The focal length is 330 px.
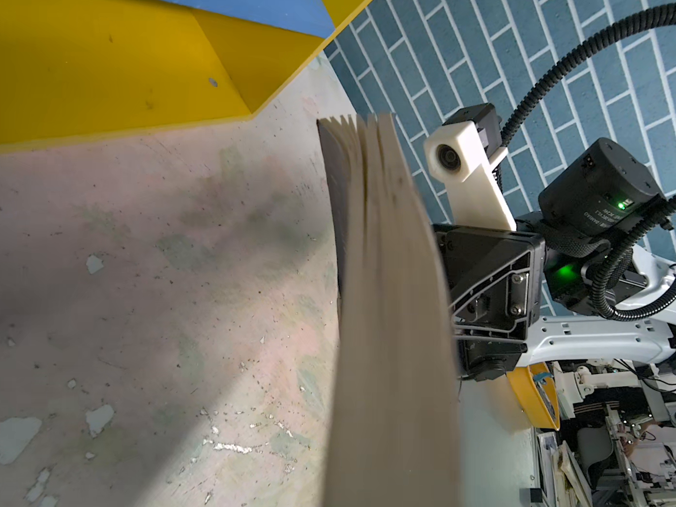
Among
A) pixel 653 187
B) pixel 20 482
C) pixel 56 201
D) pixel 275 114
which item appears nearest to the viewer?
pixel 20 482

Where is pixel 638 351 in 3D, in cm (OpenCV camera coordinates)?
(38.7, 11.8, 36.8)

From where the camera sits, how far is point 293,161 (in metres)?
0.451

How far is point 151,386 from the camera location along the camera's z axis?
0.239 meters

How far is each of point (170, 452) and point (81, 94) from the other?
25.1 cm

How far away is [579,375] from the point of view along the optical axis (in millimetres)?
1163

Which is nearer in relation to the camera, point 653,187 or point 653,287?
point 653,187

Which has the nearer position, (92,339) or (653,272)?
(92,339)

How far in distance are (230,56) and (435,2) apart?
0.410m

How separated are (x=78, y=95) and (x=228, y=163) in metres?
0.122

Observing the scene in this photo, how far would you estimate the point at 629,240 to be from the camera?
204 millimetres

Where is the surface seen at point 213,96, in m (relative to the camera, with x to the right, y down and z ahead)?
(-0.127, -0.152, 0.369)

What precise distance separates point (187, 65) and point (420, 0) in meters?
0.453

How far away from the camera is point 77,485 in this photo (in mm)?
194

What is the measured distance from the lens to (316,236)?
43.2 cm

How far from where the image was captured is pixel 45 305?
0.218 metres

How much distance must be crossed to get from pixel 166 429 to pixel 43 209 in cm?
15.7

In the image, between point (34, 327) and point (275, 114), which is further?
point (275, 114)

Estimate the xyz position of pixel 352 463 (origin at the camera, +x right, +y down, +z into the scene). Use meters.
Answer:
(0.006, 0.070, 0.112)

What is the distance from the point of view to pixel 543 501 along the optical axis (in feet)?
2.137

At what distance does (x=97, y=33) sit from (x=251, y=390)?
11.77 inches

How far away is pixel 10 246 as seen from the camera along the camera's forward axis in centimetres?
21.8

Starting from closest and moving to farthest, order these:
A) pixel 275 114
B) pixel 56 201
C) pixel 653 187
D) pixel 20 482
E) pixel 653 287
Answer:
pixel 20 482
pixel 653 187
pixel 56 201
pixel 653 287
pixel 275 114
